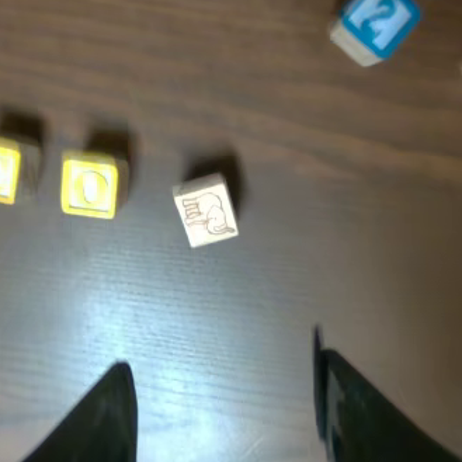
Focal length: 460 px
[request] Looking at this photo, what's the depth of the yellow cube @ <91, 174>? Roughly is fine. Tell me briefly.
[reply] About 0.25 m from the camera.
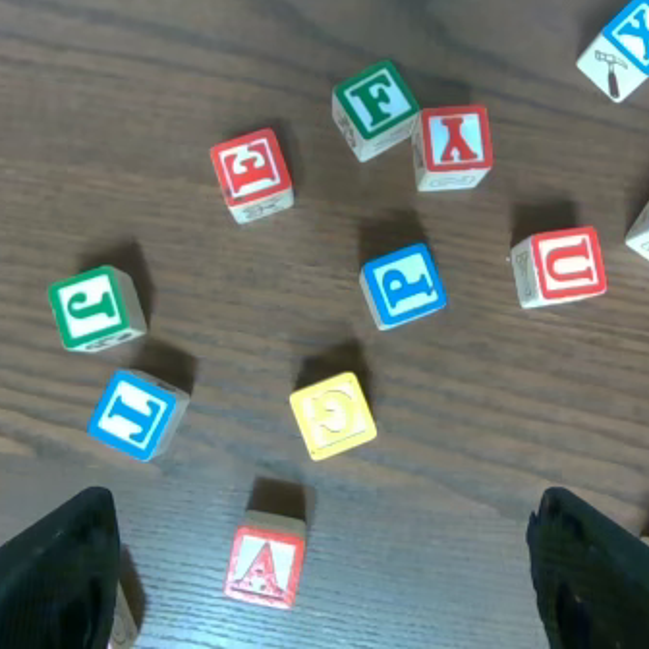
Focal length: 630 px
[request] Looking at this photo, what's the depth of the red-framed cube @ <248, 159>? Roughly is fine. Tell me briefly.
[reply] About 0.28 m from the camera.
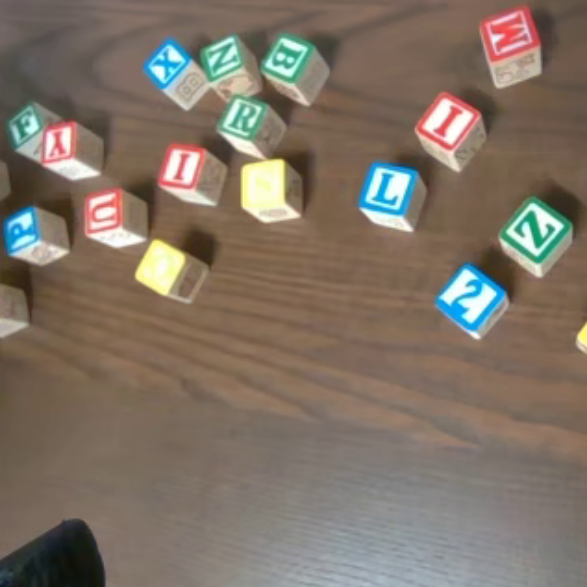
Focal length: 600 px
[request] Looking at this photo, what's the depth of the blue-framed cube @ <473, 299>? Roughly is fine. Tell me briefly.
[reply] About 0.34 m from the camera.
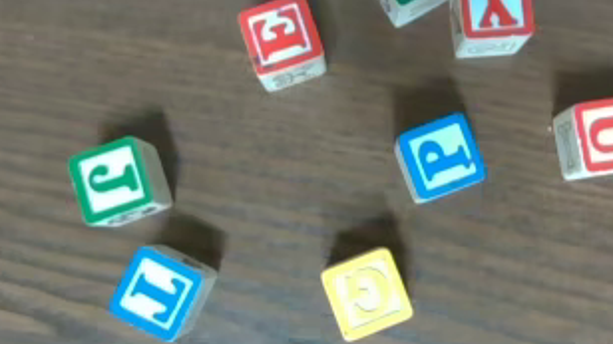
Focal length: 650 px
[request] Looking at this photo, what's the depth of the red-framed cube @ <279, 28>? Roughly is fine. Tell me briefly.
[reply] About 0.28 m from the camera.
